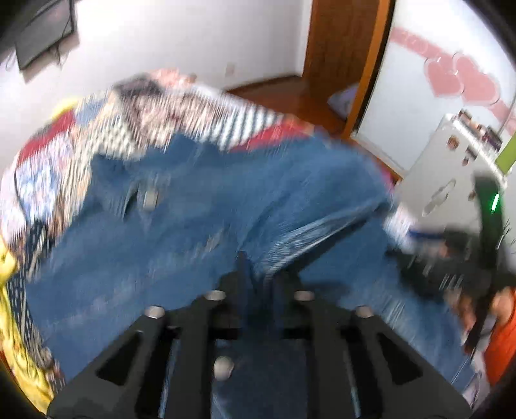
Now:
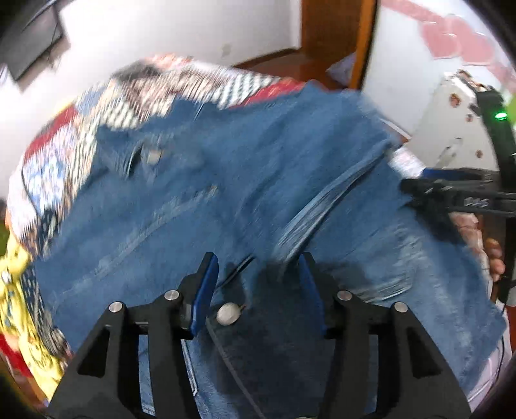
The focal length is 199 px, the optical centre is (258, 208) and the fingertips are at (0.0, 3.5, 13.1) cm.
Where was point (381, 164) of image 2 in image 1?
[372, 221]
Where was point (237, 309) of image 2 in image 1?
[231, 365]
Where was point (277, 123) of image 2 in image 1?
[280, 176]
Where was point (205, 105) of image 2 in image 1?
[206, 146]
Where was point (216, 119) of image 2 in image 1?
[217, 163]
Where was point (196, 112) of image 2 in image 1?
[196, 153]
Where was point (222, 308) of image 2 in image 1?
[217, 361]
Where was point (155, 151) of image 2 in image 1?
[152, 194]
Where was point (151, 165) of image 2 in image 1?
[147, 210]
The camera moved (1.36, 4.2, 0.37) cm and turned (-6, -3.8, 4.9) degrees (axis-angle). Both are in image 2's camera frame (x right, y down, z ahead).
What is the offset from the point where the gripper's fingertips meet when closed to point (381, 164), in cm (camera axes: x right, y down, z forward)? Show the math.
Same point in image 1: (372, 221)
Lens distortion: too large to triangulate
Estimated depth ≈ 19.7 cm
Right of the camera ≈ 14.5 cm
Down from the camera ≈ -5.1 cm
Offset = (right, down, depth) − fingertips = (14.5, -5.1, 19.7) − (0.0, 3.5, 13.1) = (14.5, -8.6, 6.6) cm
Would the fingertips close on that exact spot? no
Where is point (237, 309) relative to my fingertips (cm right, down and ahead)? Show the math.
Same point in image 1: (231, 365)
Lens distortion: too large to triangulate
Estimated depth ≈ 13.7 cm
Right of the camera ≈ -1.6 cm
Down from the camera ≈ 7.7 cm
Offset = (right, down, depth) − fingertips = (-1.6, 7.7, 13.7) − (0.0, 3.5, 13.1) = (-1.6, 4.2, 0.6) cm
Would the fingertips close on that exact spot? no
